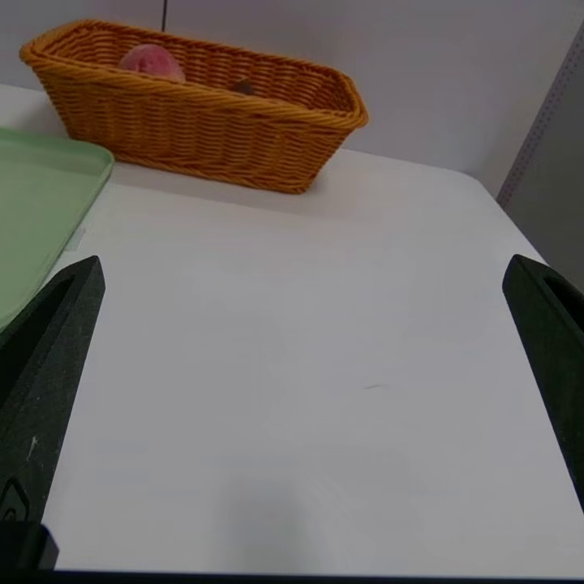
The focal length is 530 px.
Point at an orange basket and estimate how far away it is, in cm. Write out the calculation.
Position in the image: (257, 140)
Opposite edges: (37, 76), (345, 137)
Size in pixels = √((345 - 37)² + (137 - 76)²) = 314 px
Physical size ≈ 25.2 cm
Distance from the camera = focal length · physical size / size in pixels = 530 · 25.2 / 314 = 42.5 cm
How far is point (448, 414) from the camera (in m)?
0.29
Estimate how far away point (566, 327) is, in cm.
9.2
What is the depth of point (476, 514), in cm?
24.0
